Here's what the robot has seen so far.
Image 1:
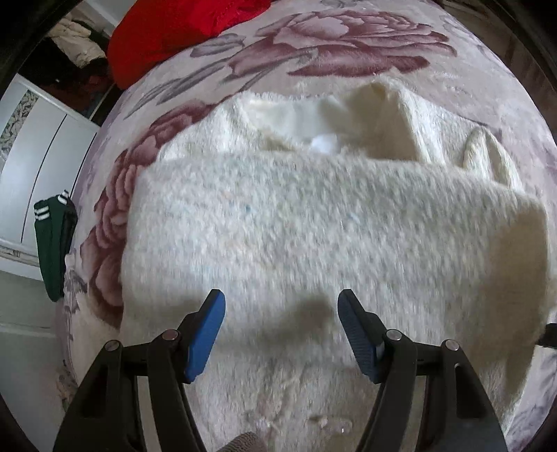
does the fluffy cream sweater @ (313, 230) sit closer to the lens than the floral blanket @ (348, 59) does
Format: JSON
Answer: {"value": true}
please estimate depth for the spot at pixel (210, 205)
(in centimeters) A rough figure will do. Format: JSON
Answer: {"value_cm": 17}
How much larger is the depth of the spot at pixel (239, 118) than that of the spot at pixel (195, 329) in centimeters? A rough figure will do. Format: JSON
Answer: {"value_cm": 13}
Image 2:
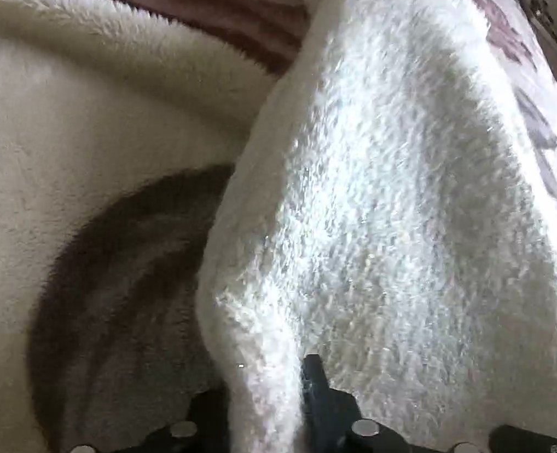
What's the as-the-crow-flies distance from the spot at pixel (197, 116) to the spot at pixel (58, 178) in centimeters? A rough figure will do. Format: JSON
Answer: {"value_cm": 7}
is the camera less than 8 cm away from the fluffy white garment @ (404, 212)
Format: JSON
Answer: {"value": false}
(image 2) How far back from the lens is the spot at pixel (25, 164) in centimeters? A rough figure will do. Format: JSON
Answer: {"value_cm": 12}
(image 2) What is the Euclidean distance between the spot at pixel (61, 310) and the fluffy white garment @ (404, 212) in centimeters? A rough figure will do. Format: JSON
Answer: {"value_cm": 15}
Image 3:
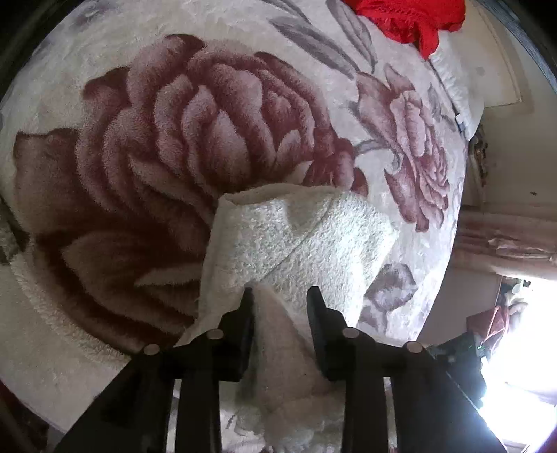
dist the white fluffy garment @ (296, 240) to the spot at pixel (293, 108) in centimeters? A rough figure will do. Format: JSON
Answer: {"value_cm": 17}
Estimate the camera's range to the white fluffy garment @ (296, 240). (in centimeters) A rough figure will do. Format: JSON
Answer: {"value_cm": 18}
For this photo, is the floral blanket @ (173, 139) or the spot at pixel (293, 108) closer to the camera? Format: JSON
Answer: {"value": "floral blanket @ (173, 139)"}
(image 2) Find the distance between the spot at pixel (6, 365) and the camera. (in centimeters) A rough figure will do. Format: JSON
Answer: {"value_cm": 9}
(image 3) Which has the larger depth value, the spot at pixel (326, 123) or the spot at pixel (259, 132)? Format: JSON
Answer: {"value": "spot at pixel (326, 123)"}
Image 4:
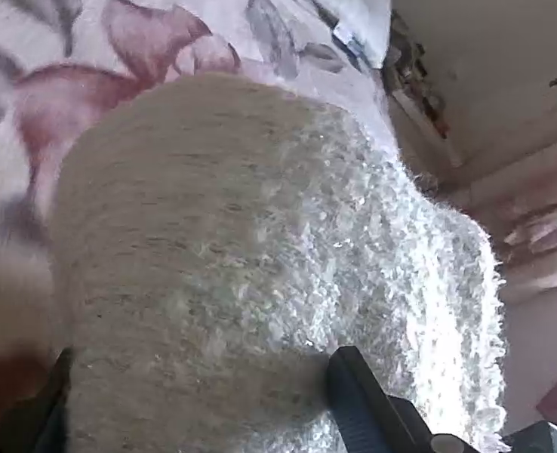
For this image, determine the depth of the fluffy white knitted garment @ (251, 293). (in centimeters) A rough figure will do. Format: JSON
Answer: {"value_cm": 10}
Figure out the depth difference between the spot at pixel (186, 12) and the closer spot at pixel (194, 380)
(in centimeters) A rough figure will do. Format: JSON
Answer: {"value_cm": 37}
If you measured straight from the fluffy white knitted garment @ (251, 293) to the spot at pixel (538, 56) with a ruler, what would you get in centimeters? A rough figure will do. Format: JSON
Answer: {"value_cm": 179}
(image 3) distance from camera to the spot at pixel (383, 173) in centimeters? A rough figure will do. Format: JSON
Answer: {"value_cm": 34}
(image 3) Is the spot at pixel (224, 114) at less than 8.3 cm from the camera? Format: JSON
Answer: {"value": false}
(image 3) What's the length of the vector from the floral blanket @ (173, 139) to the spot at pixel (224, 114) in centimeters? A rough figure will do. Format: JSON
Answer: {"value_cm": 6}
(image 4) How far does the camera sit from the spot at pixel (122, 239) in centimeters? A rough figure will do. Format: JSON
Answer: {"value_cm": 10}
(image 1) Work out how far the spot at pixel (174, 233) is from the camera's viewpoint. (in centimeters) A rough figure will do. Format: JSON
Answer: {"value_cm": 17}
